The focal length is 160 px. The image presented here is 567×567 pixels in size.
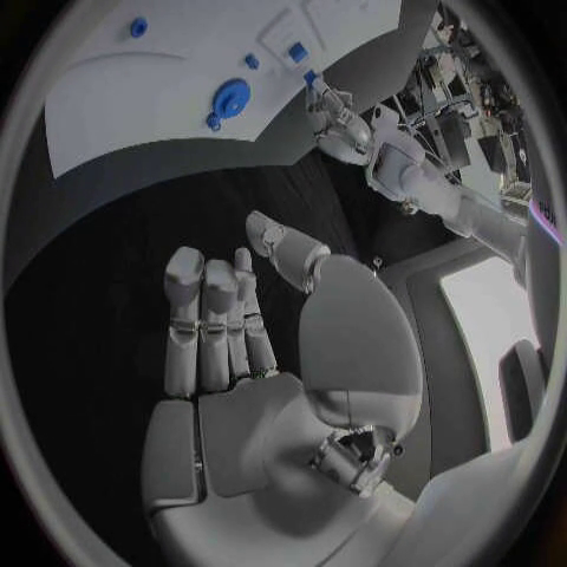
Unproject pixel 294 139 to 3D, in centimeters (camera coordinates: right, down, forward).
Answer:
(5.6, -41.4, 48.5)

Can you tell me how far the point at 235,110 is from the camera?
0.598 ft

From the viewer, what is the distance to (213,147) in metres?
0.263

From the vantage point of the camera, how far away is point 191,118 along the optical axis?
6.45 inches

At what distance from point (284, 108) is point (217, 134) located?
0.159m

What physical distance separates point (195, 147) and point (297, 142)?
433 millimetres

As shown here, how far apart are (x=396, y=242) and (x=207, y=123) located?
3.946 metres

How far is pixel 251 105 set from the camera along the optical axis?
214 mm

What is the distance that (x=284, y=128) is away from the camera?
0.364 m

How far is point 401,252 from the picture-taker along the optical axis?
302.2 centimetres

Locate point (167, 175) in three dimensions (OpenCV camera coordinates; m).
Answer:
(-0.215, -0.166, 0.234)

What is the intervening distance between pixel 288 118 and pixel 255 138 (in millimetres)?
98

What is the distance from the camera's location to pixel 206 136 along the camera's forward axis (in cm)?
22.0

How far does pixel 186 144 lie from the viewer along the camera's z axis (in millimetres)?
204

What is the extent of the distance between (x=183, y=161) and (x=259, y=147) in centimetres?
23.6

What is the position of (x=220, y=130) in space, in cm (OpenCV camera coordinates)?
(-10.8, -22.5, 22.9)

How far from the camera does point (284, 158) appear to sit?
2.044ft

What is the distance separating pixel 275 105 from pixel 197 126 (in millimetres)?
166
